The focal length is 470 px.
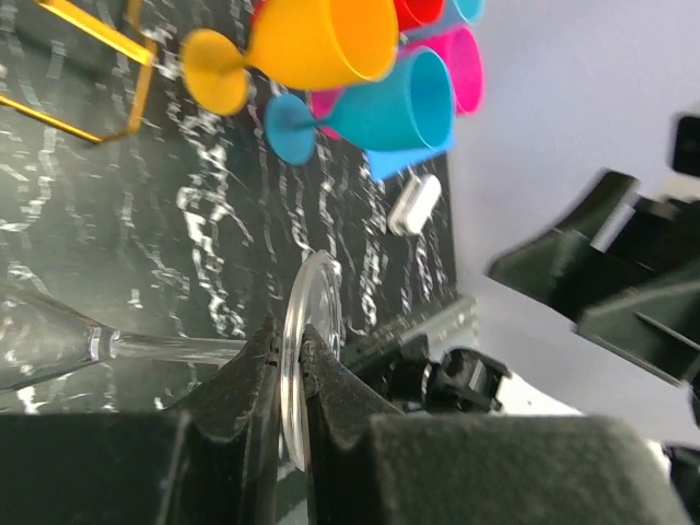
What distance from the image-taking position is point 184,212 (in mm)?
401

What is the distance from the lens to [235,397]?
0.080m

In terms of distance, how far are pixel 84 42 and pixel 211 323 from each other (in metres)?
0.250

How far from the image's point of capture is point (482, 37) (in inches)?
31.44

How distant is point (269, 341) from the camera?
0.114 meters

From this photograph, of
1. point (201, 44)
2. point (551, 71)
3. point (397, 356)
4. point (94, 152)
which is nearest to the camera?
point (94, 152)

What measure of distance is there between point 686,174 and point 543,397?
0.352 metres

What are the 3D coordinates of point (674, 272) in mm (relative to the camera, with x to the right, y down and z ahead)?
(174, 6, 274)

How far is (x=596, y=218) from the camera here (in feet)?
1.077

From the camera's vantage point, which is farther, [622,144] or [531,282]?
[622,144]

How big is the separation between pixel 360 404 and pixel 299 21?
0.982 feet

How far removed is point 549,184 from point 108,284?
679mm

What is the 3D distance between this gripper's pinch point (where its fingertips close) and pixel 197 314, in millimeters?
292

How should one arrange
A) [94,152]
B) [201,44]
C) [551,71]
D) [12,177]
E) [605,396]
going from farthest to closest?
[605,396], [551,71], [201,44], [94,152], [12,177]

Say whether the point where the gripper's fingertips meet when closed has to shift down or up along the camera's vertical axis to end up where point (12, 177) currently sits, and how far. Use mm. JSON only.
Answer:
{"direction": "up", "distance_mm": 76}

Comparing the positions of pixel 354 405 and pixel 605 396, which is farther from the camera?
pixel 605 396

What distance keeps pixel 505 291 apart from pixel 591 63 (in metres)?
0.374

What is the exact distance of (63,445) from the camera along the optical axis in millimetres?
30

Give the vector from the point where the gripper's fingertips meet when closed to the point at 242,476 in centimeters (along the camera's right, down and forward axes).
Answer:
(0.7, 0.5, -9.6)

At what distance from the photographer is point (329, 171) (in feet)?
1.854

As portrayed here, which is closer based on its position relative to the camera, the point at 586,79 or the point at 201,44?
the point at 201,44

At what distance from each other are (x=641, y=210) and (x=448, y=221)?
1.639 ft

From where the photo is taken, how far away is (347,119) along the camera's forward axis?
42.6cm

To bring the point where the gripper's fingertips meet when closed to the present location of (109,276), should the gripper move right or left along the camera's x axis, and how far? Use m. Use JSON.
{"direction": "left", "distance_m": 0.166}

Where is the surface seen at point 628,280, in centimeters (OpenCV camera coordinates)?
(17.5, 1.2, 32.0)

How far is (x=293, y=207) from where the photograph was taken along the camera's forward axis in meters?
0.515

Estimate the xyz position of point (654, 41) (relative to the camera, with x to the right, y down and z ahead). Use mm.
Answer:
(404, -296, 678)
